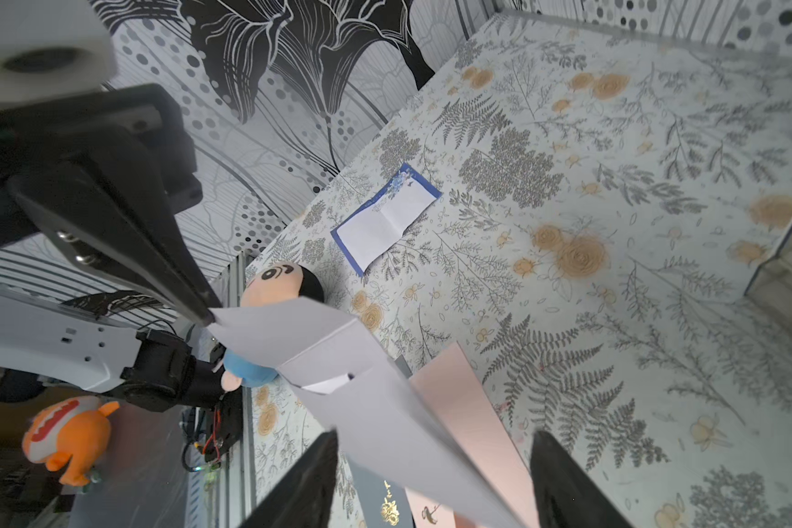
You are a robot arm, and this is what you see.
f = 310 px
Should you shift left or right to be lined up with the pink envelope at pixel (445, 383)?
Right.
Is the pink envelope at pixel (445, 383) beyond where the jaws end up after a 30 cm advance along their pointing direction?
No.
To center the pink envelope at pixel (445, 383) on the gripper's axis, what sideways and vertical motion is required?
Right 1.0 cm, down 14.9 cm.
